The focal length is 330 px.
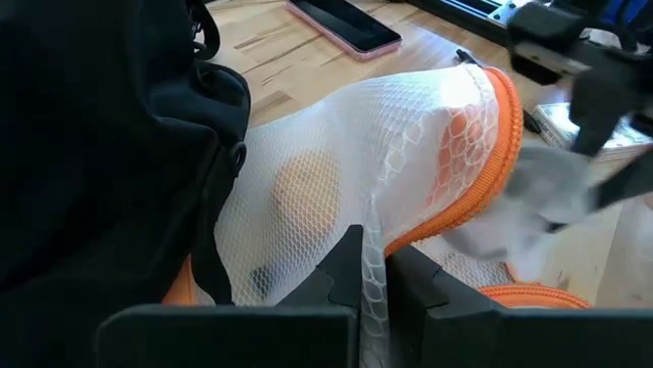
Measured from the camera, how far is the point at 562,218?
182 mm

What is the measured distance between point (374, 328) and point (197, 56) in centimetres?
32.7

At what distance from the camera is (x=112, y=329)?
3.5 centimetres

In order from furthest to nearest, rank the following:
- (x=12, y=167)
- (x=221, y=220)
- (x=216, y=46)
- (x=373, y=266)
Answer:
(x=216, y=46), (x=221, y=220), (x=12, y=167), (x=373, y=266)

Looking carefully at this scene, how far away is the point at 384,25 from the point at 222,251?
0.348 meters

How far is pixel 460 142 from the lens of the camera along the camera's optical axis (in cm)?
7.7

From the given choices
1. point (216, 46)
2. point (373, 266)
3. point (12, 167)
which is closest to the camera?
point (373, 266)

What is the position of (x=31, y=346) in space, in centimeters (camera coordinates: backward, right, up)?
(-14.0, -12.7, -6.8)

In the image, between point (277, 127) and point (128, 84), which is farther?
point (277, 127)

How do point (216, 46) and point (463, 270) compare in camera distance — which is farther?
point (216, 46)

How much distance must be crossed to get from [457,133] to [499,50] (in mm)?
422

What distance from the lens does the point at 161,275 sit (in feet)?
0.555

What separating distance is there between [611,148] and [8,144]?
1.407 feet

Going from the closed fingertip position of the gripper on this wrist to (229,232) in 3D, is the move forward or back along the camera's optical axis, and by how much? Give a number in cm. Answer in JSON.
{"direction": "forward", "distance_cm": 9.5}

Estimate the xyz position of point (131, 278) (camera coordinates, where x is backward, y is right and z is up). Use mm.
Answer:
(-159, -96, -44)

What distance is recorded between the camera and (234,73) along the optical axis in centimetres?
25.7

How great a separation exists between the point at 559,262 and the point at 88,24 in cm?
31.8

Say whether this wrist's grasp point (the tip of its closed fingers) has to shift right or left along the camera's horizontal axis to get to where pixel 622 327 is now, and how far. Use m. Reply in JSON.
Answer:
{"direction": "right", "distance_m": 0.021}

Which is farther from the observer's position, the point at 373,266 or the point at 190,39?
the point at 190,39

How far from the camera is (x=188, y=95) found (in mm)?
203

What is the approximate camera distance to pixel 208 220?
0.595 feet

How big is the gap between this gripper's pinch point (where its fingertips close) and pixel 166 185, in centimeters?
12.0

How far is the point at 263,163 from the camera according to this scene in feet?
0.768

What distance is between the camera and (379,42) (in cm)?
38.5

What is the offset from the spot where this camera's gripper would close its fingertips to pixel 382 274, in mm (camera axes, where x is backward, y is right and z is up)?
(36, 2, 0)

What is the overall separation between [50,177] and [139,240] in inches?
1.88

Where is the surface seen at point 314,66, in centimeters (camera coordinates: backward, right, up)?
(-35.4, -1.6, 12.8)
